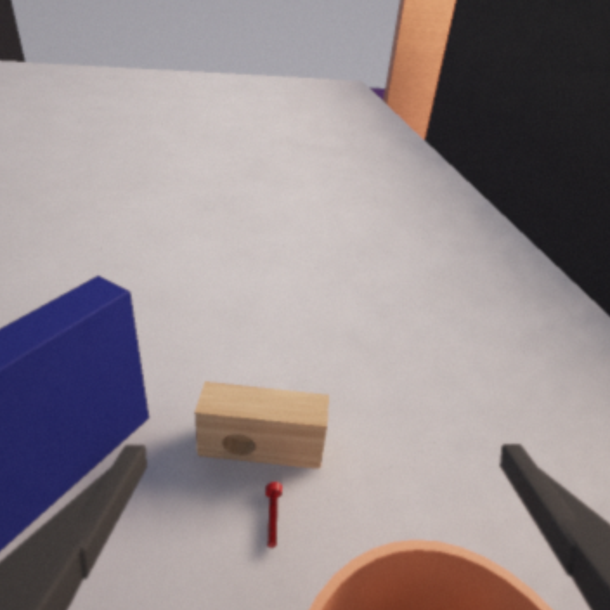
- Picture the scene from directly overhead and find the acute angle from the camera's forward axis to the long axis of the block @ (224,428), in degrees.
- 89°
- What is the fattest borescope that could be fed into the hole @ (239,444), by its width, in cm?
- 1.9 centimetres
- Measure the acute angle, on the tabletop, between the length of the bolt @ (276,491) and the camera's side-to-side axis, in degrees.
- 89°
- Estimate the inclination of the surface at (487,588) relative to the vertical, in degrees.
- 0°
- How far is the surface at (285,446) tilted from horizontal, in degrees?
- 90°
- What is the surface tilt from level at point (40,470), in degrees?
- 90°
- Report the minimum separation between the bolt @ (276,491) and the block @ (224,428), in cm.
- 1.6 centimetres
